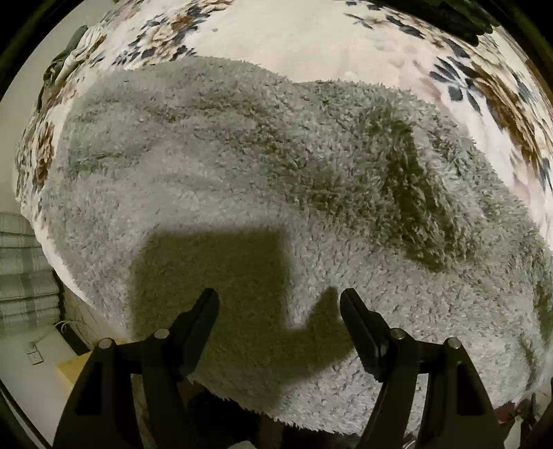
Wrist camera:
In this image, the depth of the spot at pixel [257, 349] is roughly 4.2 in.
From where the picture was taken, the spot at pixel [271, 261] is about 4.6 in away.
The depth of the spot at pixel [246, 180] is 5.0 in.
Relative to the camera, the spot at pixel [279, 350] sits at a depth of 4.2 in.
